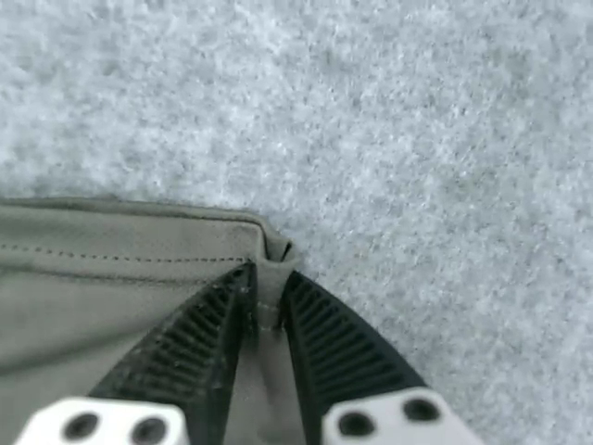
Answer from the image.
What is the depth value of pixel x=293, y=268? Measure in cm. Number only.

12.2

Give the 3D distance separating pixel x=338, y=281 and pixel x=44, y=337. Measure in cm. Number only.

8.3

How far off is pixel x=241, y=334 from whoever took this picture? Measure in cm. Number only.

11.6

